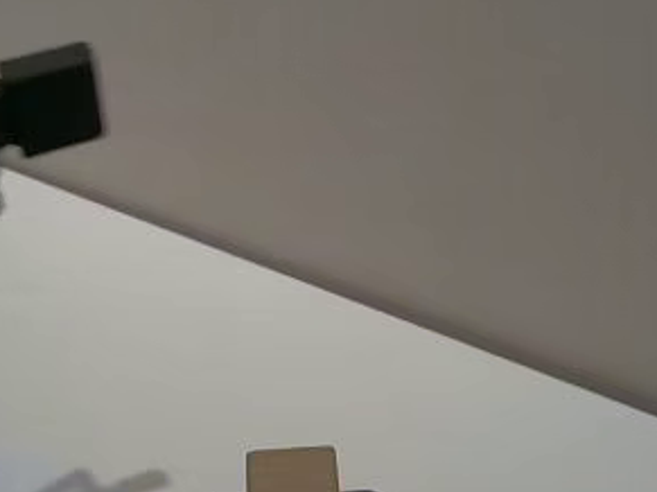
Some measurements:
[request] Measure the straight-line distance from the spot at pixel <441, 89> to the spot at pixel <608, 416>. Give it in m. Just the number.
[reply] 0.170
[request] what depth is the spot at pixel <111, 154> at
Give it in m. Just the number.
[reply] 0.551
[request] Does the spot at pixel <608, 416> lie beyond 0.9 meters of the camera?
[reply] No
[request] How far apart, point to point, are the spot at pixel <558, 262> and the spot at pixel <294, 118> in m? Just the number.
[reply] 0.156
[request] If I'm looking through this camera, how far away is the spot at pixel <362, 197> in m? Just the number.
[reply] 0.466
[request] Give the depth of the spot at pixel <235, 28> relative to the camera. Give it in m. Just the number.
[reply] 0.475
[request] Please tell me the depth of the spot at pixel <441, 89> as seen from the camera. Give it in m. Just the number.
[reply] 0.423
